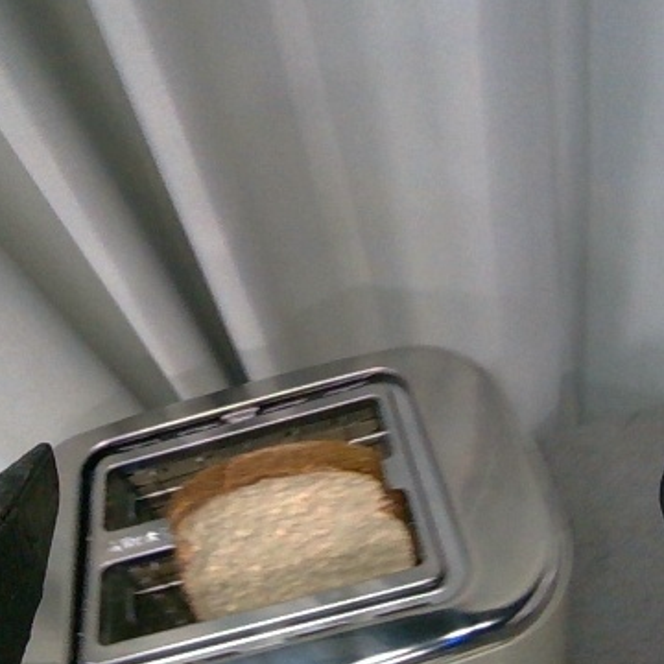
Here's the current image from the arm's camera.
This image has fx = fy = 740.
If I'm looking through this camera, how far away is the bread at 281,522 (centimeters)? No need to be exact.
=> 30
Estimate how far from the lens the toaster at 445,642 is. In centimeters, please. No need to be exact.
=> 27
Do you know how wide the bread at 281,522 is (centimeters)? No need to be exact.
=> 6
